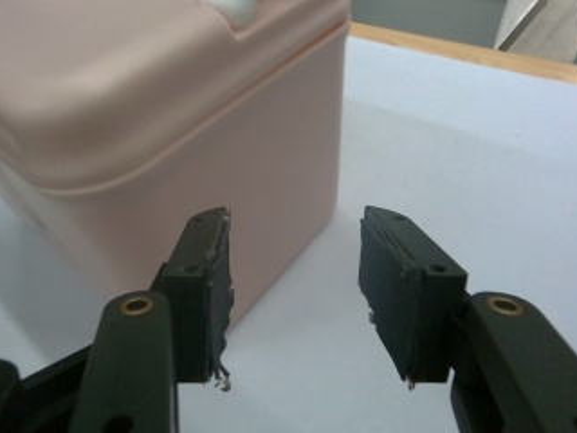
Operator: Along the viewing direction, how far away is the point at <112, 83>?
A: 173 millimetres
B: 105 millimetres
Robot: B
Operator: Depth to the point at <172, 170>, please.
A: 130 millimetres
B: 261 millimetres
Robot: A
Operator: Pick the farther one: the point at <392, 165> or the point at <417, 352>.
A: the point at <392, 165>
B: the point at <417, 352>
Robot: A
